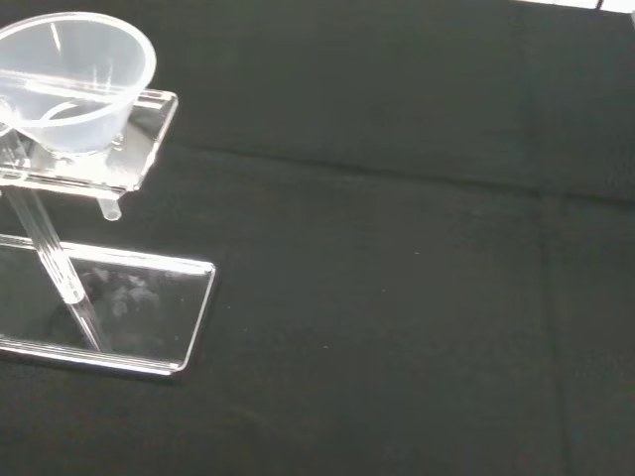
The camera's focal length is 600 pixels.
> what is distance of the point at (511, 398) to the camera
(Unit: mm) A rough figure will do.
~439 mm
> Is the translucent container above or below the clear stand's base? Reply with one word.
Above
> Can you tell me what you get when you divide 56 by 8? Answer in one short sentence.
56 divided by 8 is 7.
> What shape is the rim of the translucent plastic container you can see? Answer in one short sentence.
The rim is round.
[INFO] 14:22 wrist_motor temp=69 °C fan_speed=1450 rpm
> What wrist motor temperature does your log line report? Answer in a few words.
69 °C
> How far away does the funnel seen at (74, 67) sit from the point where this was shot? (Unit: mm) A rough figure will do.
~328 mm
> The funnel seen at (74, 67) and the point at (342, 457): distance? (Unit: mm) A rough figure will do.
~291 mm
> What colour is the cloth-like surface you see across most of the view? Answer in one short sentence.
The surface is black.
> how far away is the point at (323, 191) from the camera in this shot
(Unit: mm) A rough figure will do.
~558 mm
